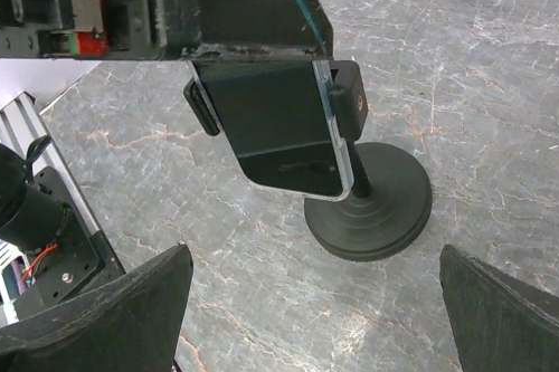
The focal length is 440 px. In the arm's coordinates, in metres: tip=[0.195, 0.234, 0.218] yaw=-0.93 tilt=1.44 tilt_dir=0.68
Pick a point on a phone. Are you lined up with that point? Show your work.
Phone: pixel (284, 132)
Where the gripper would land if lowered straight down: (406, 369)
Gap right in the image ≈ -0.032 m
Gap up in the image ≈ 0.100 m
Image right, in the arm's axes = (cos(yaw), sin(yaw)) = (cos(-0.93), sin(-0.93)) = (0.598, -0.802)
Image up, in the arm's axes = (-sin(yaw), cos(yaw)) = (0.802, 0.598)
Move = gap right · image right + gap up · image up = -0.032 · (0.598, -0.802) + 0.100 · (0.802, 0.598) = (0.061, 0.085) m
Goal = tip + move = (0.195, 0.234) + (0.061, 0.085) = (0.256, 0.319) m
Distance to move = √(0.061² + 0.085²) = 0.105 m
Lined up (within 0.02 m)? 0.105 ≥ 0.02, so no
